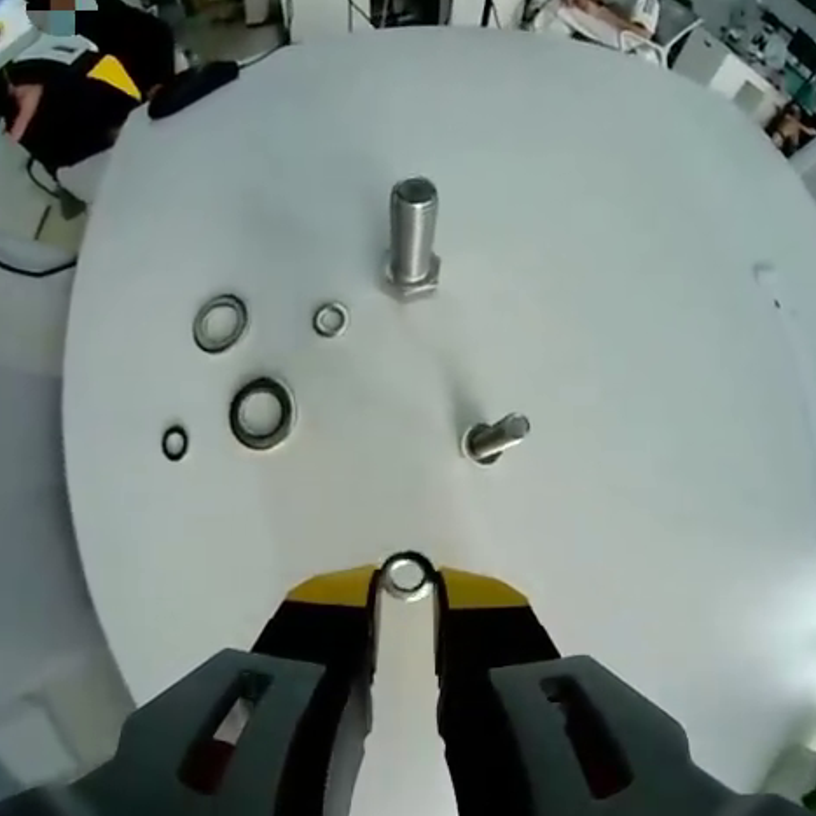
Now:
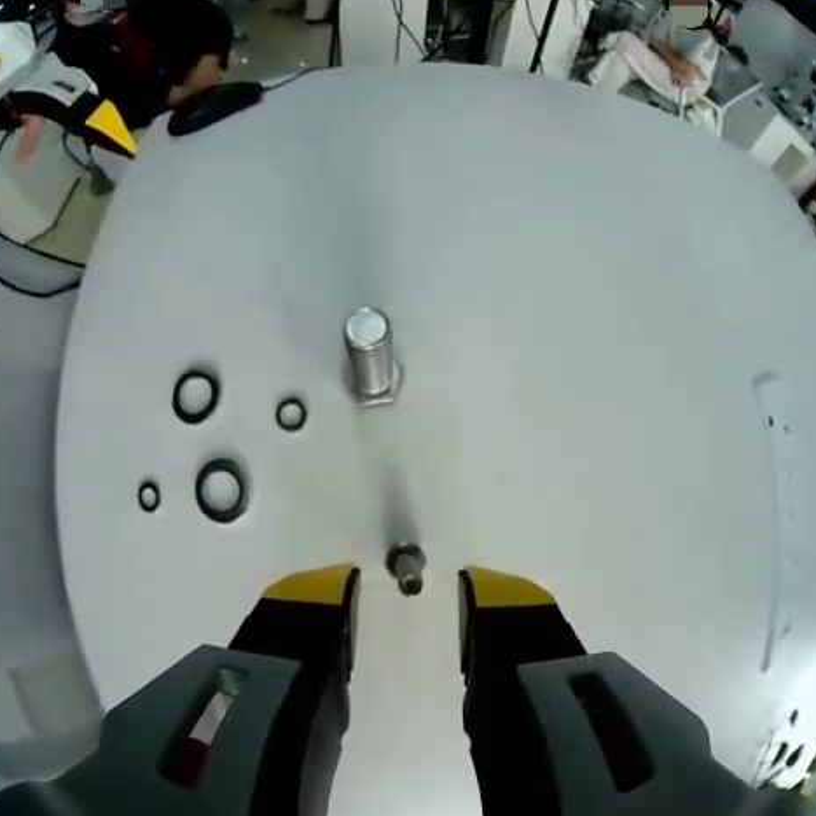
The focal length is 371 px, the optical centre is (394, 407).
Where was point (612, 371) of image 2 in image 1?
[627, 256]
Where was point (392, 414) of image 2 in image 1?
[436, 302]
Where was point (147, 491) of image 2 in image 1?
[172, 437]
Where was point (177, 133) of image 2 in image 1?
[159, 116]
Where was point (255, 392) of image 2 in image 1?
[286, 306]
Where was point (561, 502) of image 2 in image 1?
[614, 374]
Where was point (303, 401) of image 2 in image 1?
[339, 305]
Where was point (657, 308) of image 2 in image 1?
[652, 205]
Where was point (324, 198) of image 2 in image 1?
[323, 138]
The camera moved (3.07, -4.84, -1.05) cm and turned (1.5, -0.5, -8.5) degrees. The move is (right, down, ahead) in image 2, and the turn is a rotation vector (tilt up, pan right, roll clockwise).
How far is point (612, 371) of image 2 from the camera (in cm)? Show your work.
Same point in image 1: (627, 256)
Lens distortion: too large to triangulate
Depth ≈ 20.8 cm
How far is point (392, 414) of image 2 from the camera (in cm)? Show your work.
Same point in image 1: (436, 302)
Lens distortion: small
Corrected for the turn = (436, 302) rotated by (-1.5, 0.5, 8.5) degrees = (453, 320)
Shift in y = 320 − 414 = -94 px
Pixels from centre = 320 − 407 = -87 px
Depth = (focal length × move down − pixels from centre × move ahead) / shift = (371 × (-4.84) − (-87) × (-1.05)) / (-94) = (-1795.64 − 91.35) / (-94) = -1886.99 / (-94) = 20.1 cm
